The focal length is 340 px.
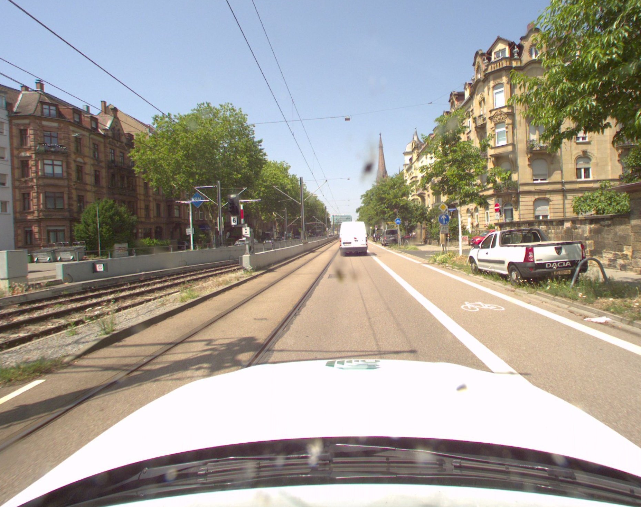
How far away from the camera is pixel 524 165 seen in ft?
95.5

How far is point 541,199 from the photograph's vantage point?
96.4 ft

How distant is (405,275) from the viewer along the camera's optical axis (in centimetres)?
1215

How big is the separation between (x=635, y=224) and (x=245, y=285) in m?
12.1

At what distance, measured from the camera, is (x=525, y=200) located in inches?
1151

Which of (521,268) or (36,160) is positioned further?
(36,160)

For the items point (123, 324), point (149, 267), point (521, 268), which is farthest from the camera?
point (149, 267)

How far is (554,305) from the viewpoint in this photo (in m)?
6.65

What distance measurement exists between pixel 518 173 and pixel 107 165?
4983cm

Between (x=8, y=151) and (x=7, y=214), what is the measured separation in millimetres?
6666

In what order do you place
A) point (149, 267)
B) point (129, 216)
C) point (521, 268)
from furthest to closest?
point (129, 216)
point (149, 267)
point (521, 268)

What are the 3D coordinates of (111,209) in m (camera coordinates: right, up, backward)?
(-22.90, 4.95, -39.14)

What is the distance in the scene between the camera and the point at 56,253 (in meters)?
35.7

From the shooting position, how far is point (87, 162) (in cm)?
4350

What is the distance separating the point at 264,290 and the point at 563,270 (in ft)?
26.1

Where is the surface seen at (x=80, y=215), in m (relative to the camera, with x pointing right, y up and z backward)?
(-28.28, 4.63, -42.39)

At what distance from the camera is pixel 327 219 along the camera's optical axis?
216 ft

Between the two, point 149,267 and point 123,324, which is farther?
point 149,267

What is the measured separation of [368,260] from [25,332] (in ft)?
50.1

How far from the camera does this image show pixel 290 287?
10187 millimetres

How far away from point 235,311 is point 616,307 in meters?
7.10

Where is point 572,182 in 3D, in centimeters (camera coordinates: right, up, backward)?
(2353, 651, -2890)

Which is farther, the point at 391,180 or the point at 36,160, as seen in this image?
the point at 36,160
